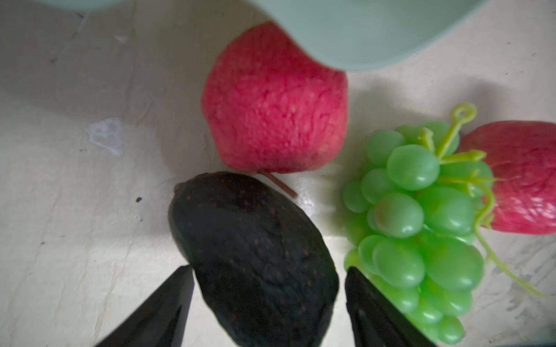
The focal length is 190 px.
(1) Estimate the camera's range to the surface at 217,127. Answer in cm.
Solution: The camera is 6.6 centimetres from the surface at 217,127.
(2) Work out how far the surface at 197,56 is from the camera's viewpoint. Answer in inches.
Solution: The depth is 3.7 inches.
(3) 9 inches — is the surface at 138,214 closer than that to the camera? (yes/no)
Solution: yes
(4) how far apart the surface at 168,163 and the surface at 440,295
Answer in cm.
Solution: That's roughly 14.4 centimetres.
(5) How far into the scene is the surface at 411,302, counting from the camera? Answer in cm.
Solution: 9.4 centimetres from the camera.
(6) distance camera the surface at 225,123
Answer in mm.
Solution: The surface at 225,123 sits about 62 millimetres away.
